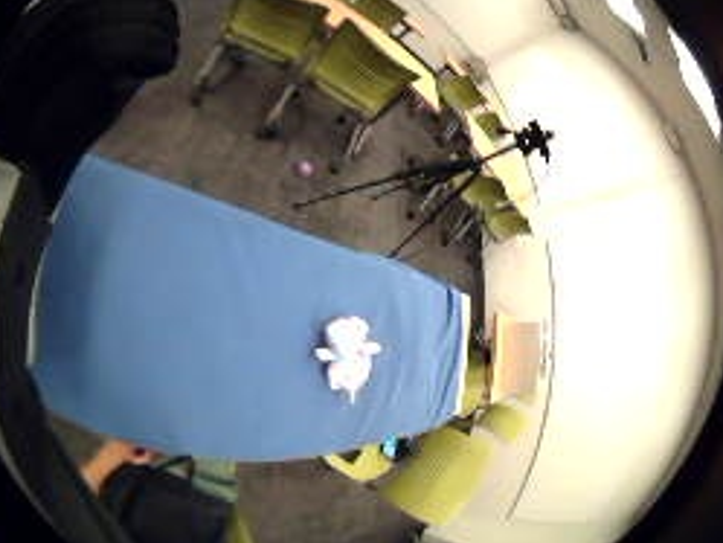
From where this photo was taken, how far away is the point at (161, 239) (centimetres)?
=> Its depth is about 25.5 cm.
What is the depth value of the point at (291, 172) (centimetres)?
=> 122.5 cm.
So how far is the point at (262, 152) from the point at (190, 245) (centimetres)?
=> My estimate is 112.9 cm.
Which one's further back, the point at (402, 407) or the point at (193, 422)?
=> The point at (402, 407) is more distant.
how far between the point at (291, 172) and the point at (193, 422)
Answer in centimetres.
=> It's about 131.1 cm.
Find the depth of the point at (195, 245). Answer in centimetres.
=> 29.2 cm.
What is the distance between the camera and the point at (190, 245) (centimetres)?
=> It's about 28.6 cm away.
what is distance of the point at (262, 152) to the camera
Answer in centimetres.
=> Estimated at 113.5 cm.
